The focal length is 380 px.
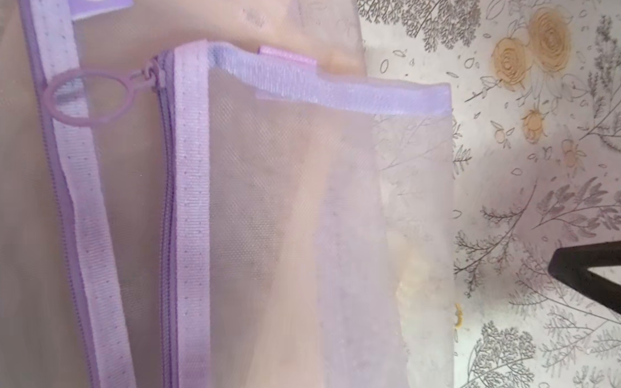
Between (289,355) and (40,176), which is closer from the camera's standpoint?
(40,176)

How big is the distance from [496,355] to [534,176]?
0.105 meters

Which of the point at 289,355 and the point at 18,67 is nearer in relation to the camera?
the point at 18,67

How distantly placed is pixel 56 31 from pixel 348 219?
137 mm

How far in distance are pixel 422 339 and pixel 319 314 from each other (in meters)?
0.067

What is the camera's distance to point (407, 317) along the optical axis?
203 millimetres

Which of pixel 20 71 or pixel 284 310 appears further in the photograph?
pixel 284 310

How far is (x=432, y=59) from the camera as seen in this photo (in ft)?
0.729

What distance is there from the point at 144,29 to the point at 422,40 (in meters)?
0.146

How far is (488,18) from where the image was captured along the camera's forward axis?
9.61 inches

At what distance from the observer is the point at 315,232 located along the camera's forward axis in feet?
0.575

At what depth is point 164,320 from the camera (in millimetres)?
135

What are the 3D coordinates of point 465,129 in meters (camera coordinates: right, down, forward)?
(0.085, -0.033, 0.231)

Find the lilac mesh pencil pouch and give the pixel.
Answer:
[300, 246]

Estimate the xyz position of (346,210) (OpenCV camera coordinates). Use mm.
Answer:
(16, 8, 186)

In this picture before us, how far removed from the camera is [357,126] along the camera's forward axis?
0.636ft

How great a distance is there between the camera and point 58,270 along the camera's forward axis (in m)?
0.128

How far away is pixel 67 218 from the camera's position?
120 mm
